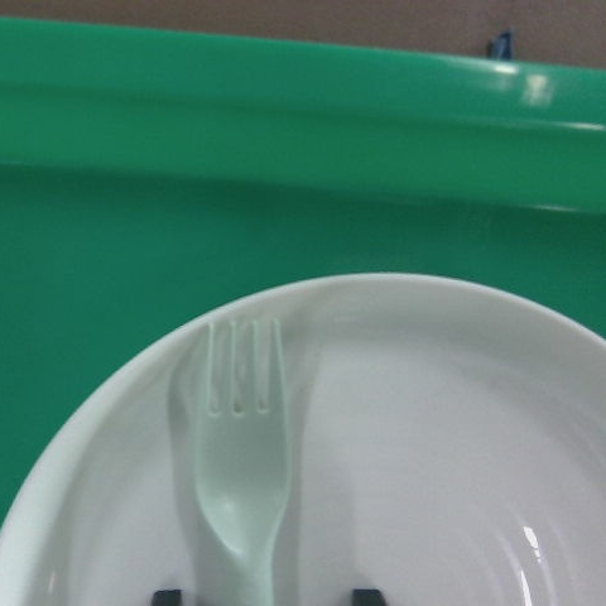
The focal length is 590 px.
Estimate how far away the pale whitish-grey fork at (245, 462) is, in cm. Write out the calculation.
Physical span ~ 2.4 cm
Endpoints: (193, 462), (289, 462)
Apparent span = 289 - 193 = 96 px
Depth = focal length * physical span / apparent span = 590 * 2.4 / 96 = 14.8 cm
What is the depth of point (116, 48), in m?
0.122
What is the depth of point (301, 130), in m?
0.132
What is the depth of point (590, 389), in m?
0.145
